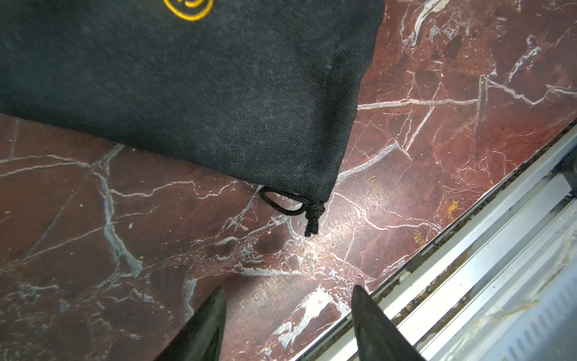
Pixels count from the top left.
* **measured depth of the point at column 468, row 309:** 7.4 inches.
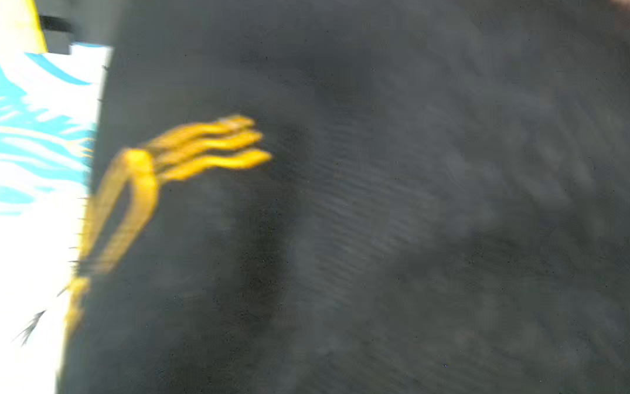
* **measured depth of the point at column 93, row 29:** 19.0 inches.
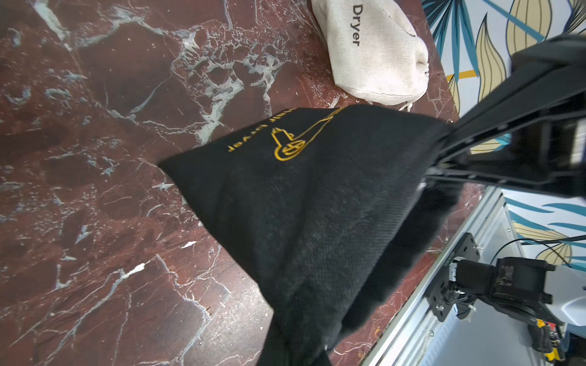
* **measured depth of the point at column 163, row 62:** 9.3 inches.
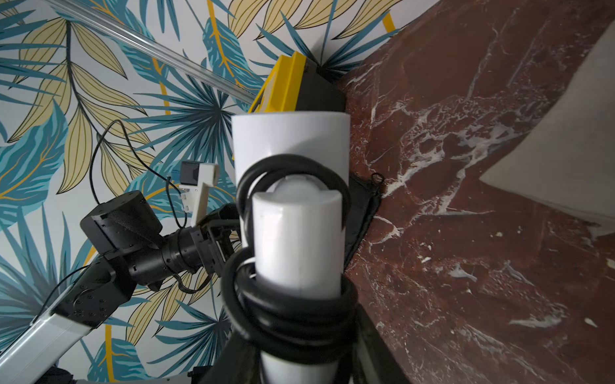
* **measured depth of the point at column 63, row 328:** 11.5 inches.
